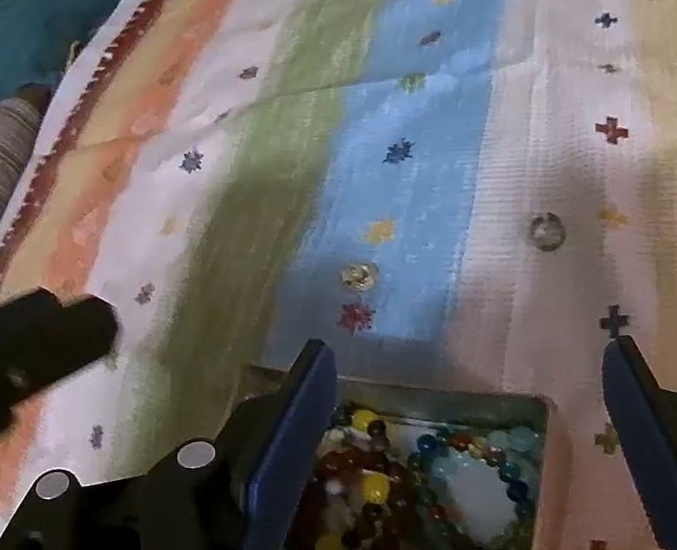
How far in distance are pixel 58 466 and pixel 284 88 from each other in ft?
1.18

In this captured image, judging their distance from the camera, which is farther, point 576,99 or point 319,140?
point 319,140

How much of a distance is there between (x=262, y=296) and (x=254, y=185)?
96 millimetres

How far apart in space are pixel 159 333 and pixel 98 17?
61.6cm

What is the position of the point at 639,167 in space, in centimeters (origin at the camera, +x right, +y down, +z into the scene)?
(16.1, -5.7, 24.9)

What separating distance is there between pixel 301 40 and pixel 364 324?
29.3 cm

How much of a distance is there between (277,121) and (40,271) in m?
0.30

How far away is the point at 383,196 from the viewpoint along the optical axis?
0.33 m

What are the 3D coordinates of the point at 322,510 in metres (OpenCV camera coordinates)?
(-0.013, 0.117, 0.248)

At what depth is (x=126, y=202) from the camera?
45.7cm

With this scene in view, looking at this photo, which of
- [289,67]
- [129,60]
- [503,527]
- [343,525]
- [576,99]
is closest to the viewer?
[503,527]

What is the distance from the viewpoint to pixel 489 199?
290 mm

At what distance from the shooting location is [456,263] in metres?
0.28

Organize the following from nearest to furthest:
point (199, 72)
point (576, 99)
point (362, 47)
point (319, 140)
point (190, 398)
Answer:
point (576, 99), point (190, 398), point (319, 140), point (362, 47), point (199, 72)

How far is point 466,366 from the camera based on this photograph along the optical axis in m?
0.26

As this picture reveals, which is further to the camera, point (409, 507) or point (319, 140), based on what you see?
point (319, 140)

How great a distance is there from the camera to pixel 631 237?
236 millimetres

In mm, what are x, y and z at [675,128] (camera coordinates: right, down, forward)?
(187, -82, 246)

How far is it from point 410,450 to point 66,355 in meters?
0.16

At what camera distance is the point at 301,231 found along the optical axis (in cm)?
34.8

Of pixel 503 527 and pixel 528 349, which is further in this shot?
pixel 528 349

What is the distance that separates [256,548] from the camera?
75 mm

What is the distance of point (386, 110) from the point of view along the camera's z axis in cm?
36.2
